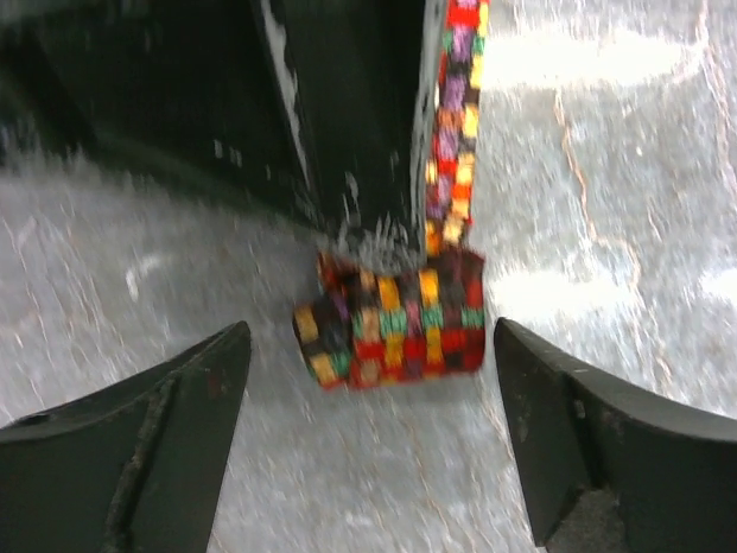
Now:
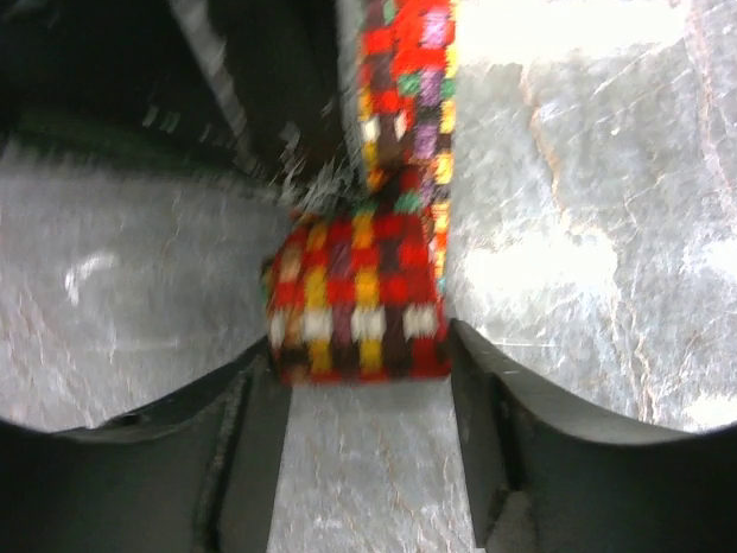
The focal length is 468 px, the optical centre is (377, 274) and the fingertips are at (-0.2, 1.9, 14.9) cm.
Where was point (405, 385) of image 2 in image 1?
[438, 384]
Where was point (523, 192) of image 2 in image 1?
[555, 205]
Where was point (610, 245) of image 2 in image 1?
[634, 256]
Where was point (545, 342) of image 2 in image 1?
[572, 346]
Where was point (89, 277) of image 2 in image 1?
[149, 273]
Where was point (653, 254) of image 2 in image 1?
[674, 266]
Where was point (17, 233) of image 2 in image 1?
[87, 231]
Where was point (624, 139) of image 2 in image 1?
[649, 159]
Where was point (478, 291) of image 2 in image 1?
[511, 296]
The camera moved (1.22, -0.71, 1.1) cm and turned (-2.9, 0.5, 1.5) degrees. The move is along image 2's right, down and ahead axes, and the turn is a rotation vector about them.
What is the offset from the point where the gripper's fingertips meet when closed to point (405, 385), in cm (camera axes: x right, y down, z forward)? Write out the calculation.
Same point in image 1: (438, 384)
Lens distortion: small
Without the rotation = (438, 384) rotated by (2.9, -0.5, -1.5) degrees = (436, 358)
Parallax in x = 436 − 405 = 31 px
Pixels from centre = 436 − 377 = 59 px
Depth = (focal length × move right − pixels from centre × move ahead) / parallax = (468 × 1.22 − 59 × 1.1) / 31 = (570.96 − 64.9) / 31 = 506.06 / 31 = 16.3 cm
Right of the camera = (x − centre x) × depth / focal length = (405 − 377) × 16.3 / 468 = 1.0 cm
Down from the camera = (y − centre y) × depth / focal length = (385 − 274) × 16.3 / 468 = 3.9 cm
From the fingertips = (right, down, depth) − fingertips = (1.0, 3.9, 16.3) − (-0.2, 1.9, 14.9) = (1.2, 2.0, 1.4) cm
Between the fingers? no
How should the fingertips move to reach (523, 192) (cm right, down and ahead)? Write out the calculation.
Same point in image 1: (555, 205)
Lens distortion: small
Without the rotation = (555, 205) rotated by (2.9, -0.5, -1.5) degrees = (550, 176)
Parallax in x = 550 − 523 = 27 px
Pixels from centre = 550 − 377 = 173 px
Depth = (focal length × move right − pixels from centre × move ahead) / parallax = (468 × 1.22 − 173 × 1.1) / 27 = (570.96 − 190.3) / 27 = 380.66 / 27 = 14.1 cm
Right of the camera = (x − centre x) × depth / focal length = (523 − 377) × 14.1 / 468 = 4.4 cm
Down from the camera = (y − centre y) × depth / focal length = (192 − 274) × 14.1 / 468 = -2.5 cm
From the fingertips = (right, down, depth) − fingertips = (4.4, -2.5, 14.1) − (-0.2, 1.9, 14.9) = (4.6, -4.4, -0.8) cm
Between the fingers? no
